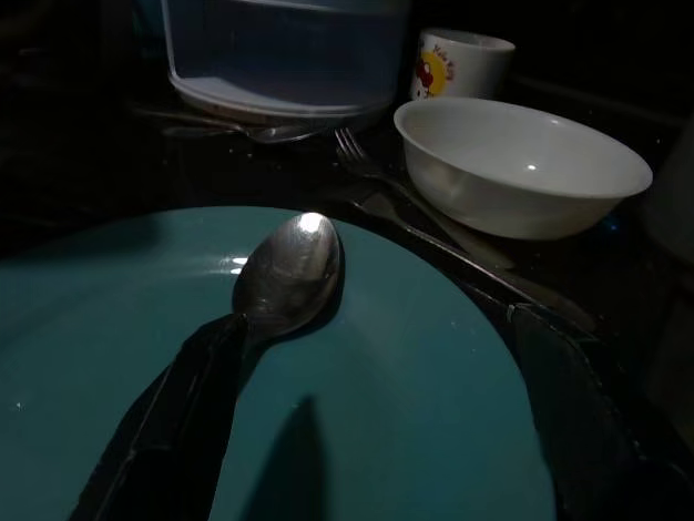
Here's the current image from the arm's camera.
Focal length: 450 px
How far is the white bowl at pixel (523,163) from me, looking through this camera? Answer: about 0.318 m
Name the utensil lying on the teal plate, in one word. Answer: Spoon
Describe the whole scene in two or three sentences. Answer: A dimly lit dark surface holds a large teal plate with a metal spoon on it, close to the camera. Behind the plate are a white bowl, a white mug with a colourful print, a clear container and some metal cutlery. Dark gripper fingers reach in from the bottom of the view.
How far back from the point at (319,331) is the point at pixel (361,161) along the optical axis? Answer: about 0.153 m
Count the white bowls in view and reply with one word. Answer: One
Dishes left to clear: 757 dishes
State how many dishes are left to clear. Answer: 757 dishes
